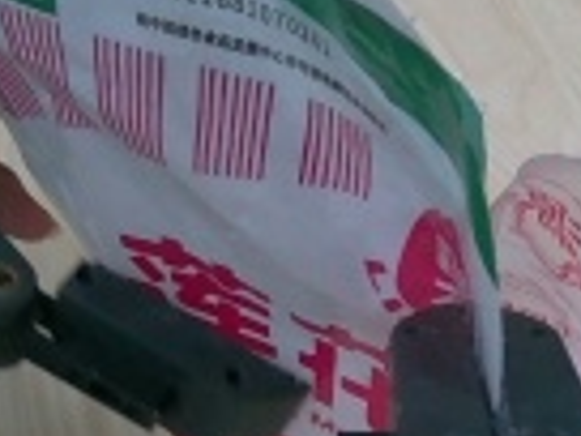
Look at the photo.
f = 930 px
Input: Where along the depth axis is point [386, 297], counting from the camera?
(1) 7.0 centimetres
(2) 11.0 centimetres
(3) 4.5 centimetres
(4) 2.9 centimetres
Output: 2
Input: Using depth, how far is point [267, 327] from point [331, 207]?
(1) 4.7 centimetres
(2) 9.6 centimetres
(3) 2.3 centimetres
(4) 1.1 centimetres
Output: 1
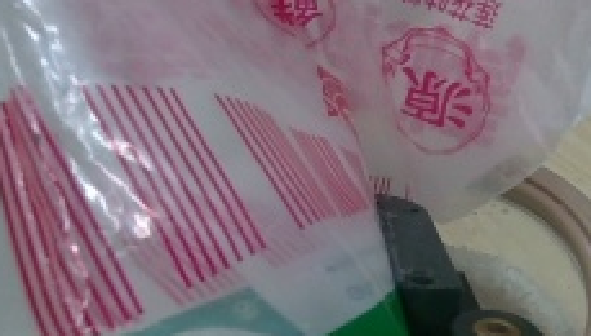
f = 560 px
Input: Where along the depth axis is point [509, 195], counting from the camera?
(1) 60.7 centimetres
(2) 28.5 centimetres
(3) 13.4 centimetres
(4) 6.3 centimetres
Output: 3
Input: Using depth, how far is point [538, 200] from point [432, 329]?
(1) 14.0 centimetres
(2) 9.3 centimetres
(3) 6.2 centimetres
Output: 3
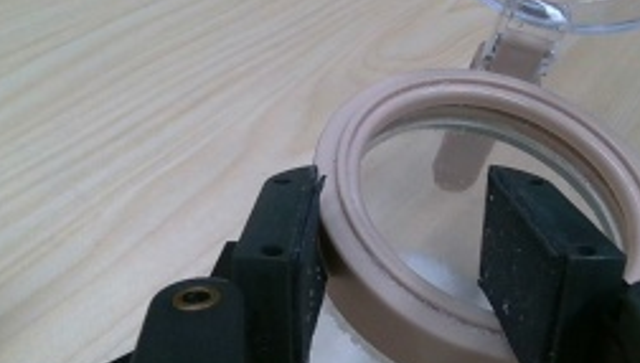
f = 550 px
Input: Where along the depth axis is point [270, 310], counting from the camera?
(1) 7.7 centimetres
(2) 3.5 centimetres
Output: 1
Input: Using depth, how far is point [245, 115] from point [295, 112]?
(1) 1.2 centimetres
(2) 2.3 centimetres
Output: 2
